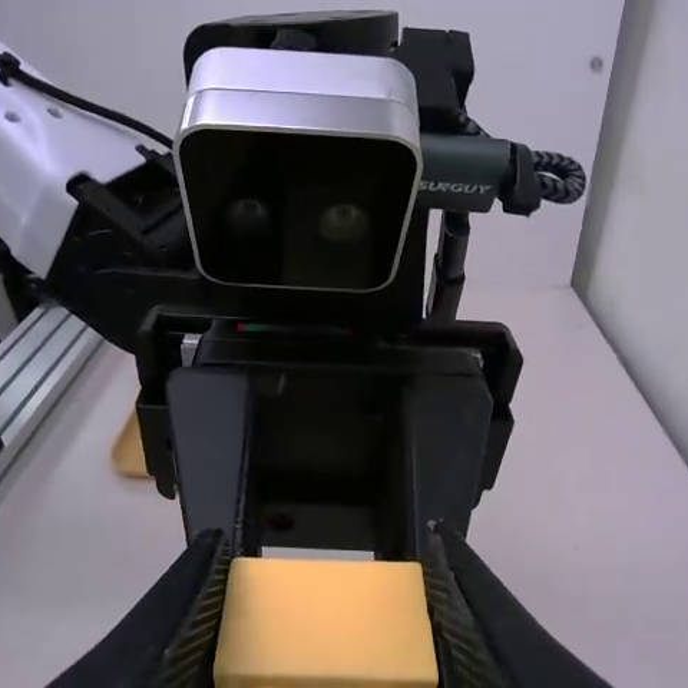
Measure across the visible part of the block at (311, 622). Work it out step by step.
Actual span ≈ 3.1 cm
Edges: (221, 622), (429, 622)
Span in the image = 429 − 221 = 208 px
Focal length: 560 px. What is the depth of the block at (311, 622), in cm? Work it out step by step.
Depth = focal length × actual span ÷ span in the image = 560 × 3.1 ÷ 208 = 8.3 cm
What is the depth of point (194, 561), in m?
0.078
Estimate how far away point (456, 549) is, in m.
0.080
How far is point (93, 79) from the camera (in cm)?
73.5
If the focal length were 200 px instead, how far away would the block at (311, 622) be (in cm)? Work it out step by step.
Depth = focal length × actual span ÷ span in the image = 200 × 3.1 ÷ 208 = 3.0 cm
